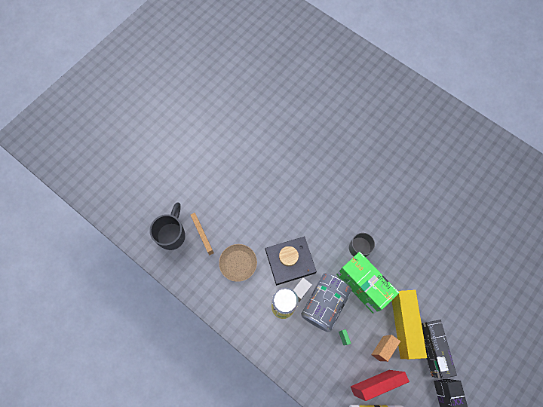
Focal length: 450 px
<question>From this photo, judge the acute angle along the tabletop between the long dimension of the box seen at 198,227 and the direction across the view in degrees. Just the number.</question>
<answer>64</answer>
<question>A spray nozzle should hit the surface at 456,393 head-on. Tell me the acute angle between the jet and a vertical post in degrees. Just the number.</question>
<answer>0</answer>
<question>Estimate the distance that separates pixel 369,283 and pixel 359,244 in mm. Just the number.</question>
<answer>134</answer>
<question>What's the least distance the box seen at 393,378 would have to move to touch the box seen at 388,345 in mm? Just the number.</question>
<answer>24</answer>
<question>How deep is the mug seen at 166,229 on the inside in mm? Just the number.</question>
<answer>56</answer>
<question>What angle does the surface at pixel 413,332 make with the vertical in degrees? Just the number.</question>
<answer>90</answer>
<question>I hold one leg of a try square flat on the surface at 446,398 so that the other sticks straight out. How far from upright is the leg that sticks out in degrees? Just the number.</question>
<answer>90</answer>
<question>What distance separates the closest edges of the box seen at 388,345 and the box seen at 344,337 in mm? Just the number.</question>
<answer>57</answer>
